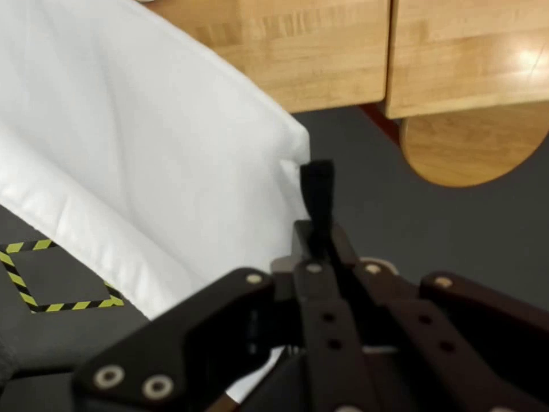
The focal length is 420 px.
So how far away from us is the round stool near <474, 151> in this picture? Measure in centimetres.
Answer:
Its depth is about 98.4 cm.
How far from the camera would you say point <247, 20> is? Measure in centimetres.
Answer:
About 49.0 cm from the camera.
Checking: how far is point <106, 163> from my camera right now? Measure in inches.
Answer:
It's 7.8 in away.
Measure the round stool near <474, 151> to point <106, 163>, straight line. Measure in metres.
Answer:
That's roughly 0.954 m.
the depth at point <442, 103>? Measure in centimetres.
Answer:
The depth is 57.5 cm.
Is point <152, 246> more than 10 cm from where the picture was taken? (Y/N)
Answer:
Y
